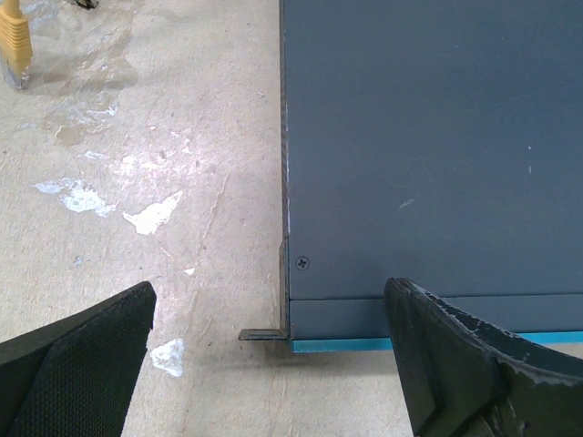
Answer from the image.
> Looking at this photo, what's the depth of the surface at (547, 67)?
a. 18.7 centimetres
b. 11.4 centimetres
a
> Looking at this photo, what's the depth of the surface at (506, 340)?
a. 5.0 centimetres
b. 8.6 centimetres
b
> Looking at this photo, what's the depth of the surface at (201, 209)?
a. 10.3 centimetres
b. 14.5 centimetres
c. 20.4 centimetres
c
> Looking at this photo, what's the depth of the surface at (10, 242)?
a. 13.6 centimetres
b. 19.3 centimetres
b
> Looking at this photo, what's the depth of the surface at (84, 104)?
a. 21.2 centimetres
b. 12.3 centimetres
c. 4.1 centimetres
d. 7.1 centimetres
a
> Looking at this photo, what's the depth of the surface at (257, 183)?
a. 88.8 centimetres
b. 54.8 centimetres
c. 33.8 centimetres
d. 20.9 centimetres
d
